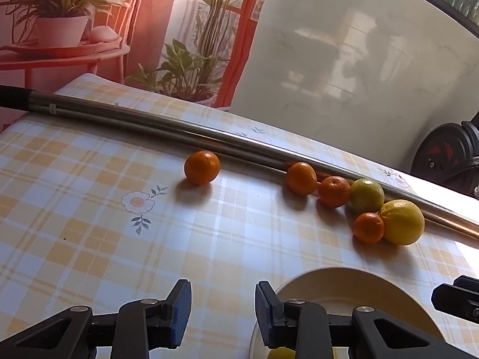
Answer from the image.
1. To pass between the smaller orange at pixel (202, 165) and the small dull brownish fruit at pixel (301, 177) without going around either, which side of the small dull brownish fruit at pixel (301, 177) should the fingers skim past, right or left?
A: left B: right
A: left
2. If the smaller orange at pixel (202, 165) drifted to the right in the image and the small dull brownish fruit at pixel (301, 177) didn't move, would the two get closer horizontally?
A: no B: yes
B: yes
